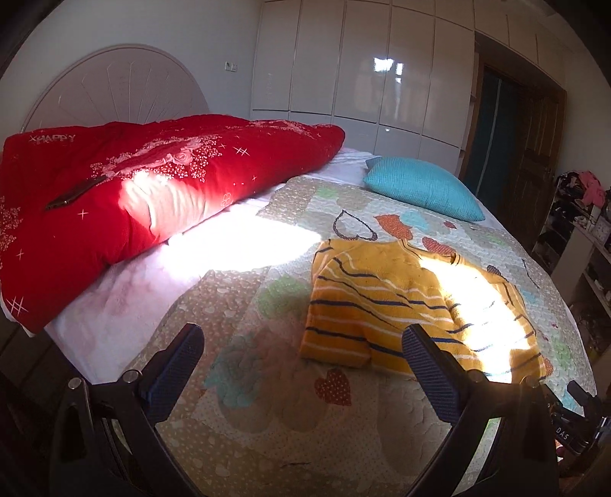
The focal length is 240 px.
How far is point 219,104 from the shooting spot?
1.56 m

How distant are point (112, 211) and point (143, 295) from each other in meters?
0.14

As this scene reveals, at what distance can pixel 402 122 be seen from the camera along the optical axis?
1732 millimetres

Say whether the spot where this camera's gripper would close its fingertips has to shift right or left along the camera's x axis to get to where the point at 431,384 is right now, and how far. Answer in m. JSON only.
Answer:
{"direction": "right", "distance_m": 0.050}

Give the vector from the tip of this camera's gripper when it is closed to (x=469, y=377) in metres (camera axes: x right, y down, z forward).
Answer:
(0.059, 0.008, -0.071)

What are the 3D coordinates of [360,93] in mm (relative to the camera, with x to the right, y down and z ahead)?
(514, -1454, 1699)

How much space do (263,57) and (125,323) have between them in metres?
2.53

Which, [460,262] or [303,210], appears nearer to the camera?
[460,262]

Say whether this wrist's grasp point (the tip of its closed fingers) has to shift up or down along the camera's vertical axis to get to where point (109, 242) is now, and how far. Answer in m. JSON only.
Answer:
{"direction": "up", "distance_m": 0.055}

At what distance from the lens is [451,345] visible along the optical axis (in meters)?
0.23

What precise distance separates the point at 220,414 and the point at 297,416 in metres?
0.07

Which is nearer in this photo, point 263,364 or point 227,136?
point 263,364

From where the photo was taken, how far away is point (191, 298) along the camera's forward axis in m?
0.30

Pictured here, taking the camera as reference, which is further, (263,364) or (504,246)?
(504,246)

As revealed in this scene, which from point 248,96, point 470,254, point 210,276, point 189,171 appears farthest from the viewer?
point 248,96

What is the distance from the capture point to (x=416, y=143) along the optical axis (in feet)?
5.90

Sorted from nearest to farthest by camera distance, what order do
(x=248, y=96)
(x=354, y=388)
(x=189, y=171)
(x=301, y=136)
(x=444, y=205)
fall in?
(x=354, y=388) < (x=189, y=171) < (x=444, y=205) < (x=301, y=136) < (x=248, y=96)

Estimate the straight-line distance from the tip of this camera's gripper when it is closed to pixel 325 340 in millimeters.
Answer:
133

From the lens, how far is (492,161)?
2249 mm

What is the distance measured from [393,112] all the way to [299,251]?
1987 mm

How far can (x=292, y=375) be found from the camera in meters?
0.23

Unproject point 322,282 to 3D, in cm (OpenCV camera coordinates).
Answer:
(2.5, 3.5, 30.7)

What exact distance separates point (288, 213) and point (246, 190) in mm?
121

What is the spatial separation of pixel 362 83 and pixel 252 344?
87.71 inches

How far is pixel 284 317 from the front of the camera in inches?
11.71

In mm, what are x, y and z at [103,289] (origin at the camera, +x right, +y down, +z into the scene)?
(-320, 53, 273)

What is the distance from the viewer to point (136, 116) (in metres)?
0.86
